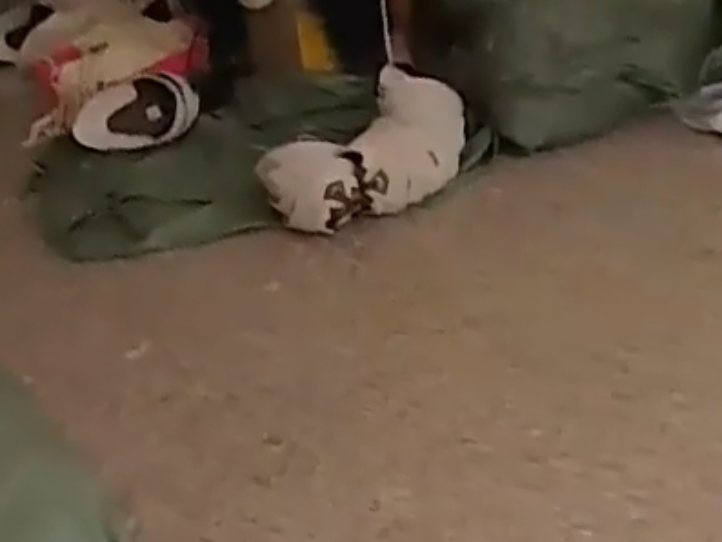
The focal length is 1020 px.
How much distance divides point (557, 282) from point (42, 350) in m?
0.69

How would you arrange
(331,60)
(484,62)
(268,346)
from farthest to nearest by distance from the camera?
(331,60), (484,62), (268,346)

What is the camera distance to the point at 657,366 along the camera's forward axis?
1.23 m

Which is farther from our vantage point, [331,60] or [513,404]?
[331,60]

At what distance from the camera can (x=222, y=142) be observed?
189.7 cm

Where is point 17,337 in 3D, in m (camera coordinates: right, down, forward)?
(-0.455, 0.088, 1.378)

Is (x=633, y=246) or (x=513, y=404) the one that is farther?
(x=633, y=246)

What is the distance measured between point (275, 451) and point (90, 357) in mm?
307

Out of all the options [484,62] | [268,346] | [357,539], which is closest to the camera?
[357,539]

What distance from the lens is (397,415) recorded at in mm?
1224

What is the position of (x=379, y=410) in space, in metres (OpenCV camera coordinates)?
(0.022, 0.169, 1.239)

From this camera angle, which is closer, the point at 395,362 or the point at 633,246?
the point at 395,362

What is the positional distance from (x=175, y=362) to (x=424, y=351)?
1.078 feet

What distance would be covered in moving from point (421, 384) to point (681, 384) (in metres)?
0.31

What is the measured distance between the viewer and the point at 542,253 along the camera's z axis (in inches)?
57.83

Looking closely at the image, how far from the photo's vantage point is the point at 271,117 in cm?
196.8

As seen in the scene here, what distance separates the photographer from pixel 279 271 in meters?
1.52

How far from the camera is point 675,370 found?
122.9 cm

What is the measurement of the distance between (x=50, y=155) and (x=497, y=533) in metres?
1.20

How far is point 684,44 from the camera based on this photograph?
5.635 ft

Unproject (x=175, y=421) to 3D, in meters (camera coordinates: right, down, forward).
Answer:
(-0.225, 0.183, 1.256)

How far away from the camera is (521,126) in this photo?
1753mm

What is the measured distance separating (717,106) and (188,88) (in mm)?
974
